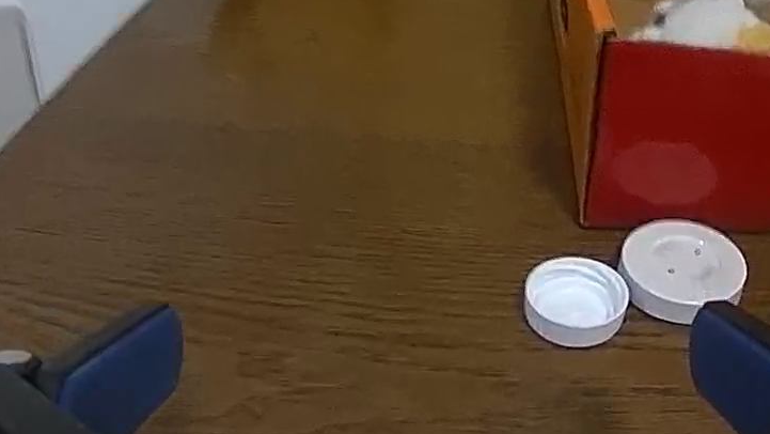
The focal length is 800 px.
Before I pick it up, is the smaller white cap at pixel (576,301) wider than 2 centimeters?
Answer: Yes
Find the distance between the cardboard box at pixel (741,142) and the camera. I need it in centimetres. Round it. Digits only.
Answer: 24
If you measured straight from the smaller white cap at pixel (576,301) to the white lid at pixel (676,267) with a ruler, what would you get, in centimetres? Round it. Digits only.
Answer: 4
